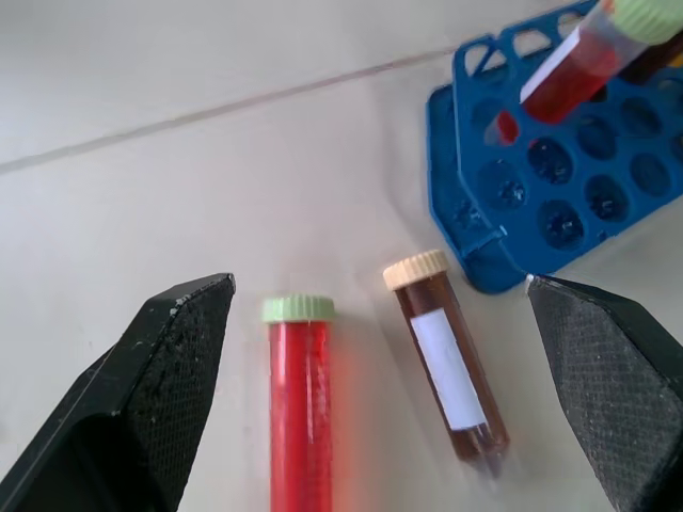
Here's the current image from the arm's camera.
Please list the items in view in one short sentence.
Capped red and brown tubes, a blue rack with round holes, two black gripper fingers and a pale surface are in view.
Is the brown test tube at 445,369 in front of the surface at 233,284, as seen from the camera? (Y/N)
N
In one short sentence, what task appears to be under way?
The gripper appears to be handling capped tubes near a rack, possibly to pick them up or sort them.
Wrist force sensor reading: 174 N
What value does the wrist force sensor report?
It reports 174 N.
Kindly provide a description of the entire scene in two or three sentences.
Two black gripper fingers extend over a pale surface on which a red tube and a brown tube are lying. At the upper right there is a blue rack with round holes, with further capped tubes at it. A thin line runs across the surface in the background.
